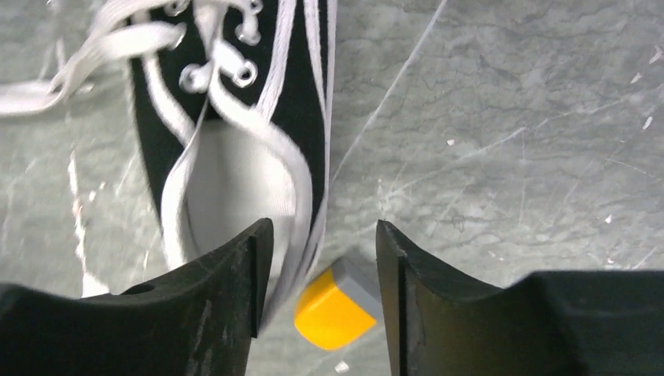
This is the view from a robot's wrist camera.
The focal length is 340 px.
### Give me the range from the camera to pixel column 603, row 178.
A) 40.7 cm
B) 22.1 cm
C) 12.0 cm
B

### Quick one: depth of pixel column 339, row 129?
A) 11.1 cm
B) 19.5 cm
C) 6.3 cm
B

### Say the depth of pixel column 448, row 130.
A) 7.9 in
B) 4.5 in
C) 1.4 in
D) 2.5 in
A

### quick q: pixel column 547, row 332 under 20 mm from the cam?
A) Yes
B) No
B

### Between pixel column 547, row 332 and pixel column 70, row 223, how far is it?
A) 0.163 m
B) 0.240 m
B

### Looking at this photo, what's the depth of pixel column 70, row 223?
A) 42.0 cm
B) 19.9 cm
B

